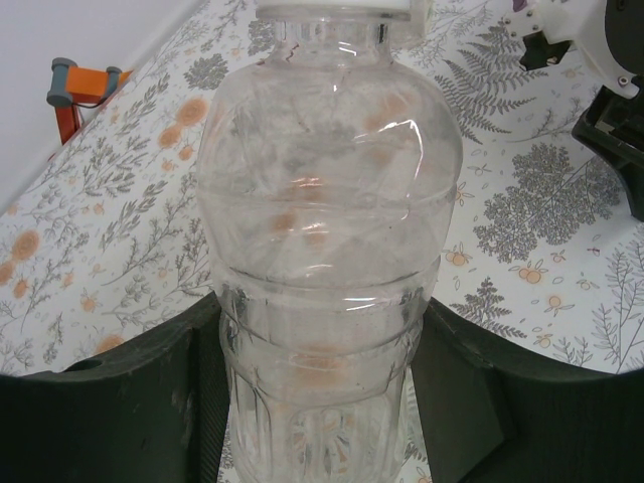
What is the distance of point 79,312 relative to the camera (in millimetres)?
429

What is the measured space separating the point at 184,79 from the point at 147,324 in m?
0.312

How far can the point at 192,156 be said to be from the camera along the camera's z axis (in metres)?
0.459

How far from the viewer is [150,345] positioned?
3.46 inches

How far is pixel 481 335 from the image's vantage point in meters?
0.093

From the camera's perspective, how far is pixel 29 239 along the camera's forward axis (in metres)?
0.485

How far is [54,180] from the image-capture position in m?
0.509

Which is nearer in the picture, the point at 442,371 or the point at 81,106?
the point at 442,371

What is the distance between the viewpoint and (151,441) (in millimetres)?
73

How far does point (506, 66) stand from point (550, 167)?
0.119 metres

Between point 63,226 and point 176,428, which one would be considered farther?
point 63,226

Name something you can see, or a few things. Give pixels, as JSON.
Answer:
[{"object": "bottle", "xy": [322, 251]}]

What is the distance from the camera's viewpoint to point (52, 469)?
0.053 m

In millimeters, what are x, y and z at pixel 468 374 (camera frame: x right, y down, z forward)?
(30, 26, 78)

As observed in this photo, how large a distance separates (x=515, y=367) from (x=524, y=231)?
0.300 metres

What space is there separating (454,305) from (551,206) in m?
0.120

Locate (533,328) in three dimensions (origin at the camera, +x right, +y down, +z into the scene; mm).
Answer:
(171, 68, 309)

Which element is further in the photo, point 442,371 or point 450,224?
point 450,224
